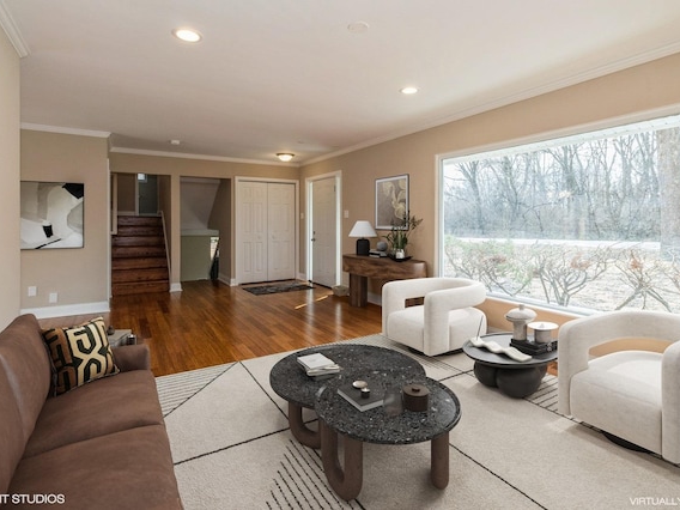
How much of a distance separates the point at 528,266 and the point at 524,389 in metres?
1.65

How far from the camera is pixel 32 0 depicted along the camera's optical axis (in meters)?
2.27

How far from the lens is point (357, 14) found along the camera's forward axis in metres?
2.38

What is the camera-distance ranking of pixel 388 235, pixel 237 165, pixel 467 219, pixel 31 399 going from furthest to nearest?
pixel 237 165
pixel 388 235
pixel 467 219
pixel 31 399

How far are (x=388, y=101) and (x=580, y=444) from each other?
11.2 feet

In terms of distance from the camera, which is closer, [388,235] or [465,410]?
[465,410]

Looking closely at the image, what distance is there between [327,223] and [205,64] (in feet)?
14.2

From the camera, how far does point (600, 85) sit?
311 centimetres

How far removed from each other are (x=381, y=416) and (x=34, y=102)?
15.7ft

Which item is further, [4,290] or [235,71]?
[235,71]

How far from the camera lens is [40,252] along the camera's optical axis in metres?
5.15

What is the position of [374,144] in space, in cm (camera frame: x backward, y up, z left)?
(-584, 169, -52)

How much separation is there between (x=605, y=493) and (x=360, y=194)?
501 cm

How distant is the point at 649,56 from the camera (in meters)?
2.79

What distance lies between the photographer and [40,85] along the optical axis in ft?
12.0

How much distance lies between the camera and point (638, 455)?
202 centimetres

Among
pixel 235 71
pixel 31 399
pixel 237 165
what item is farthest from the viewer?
pixel 237 165

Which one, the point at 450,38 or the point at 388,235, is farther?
the point at 388,235

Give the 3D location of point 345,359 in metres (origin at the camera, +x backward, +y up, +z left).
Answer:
(-2.56, -0.70, -0.04)

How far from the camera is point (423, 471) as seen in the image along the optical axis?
1899mm

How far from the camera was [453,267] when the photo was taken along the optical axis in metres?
4.72

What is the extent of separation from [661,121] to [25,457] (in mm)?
4213

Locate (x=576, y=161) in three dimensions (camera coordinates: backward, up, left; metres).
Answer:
(-3.46, 0.86, -2.16)
